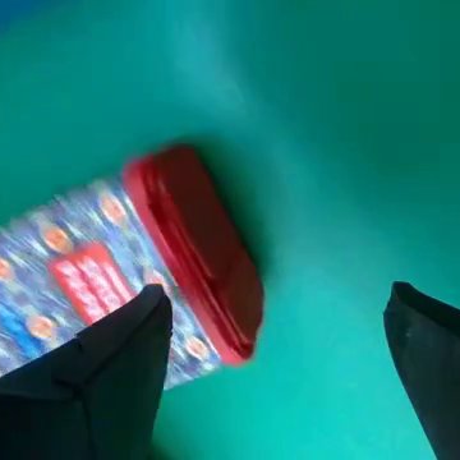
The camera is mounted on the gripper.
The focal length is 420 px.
(1) Are the gripper fingertips closer than 10 centimeters to the red lid at 168,184? (yes/no)
Solution: Yes
(2) alignment move for the smoked paprika tin at 134,231 (cm)? Leave out the unit. Count right and down as positive.
Solution: -3.9, -1.6
(3) In the direction the fingers point, how far is the smoked paprika tin at 134,231 ahead of the jaws (cm)? Leave out the unit.
Solution: 1.3
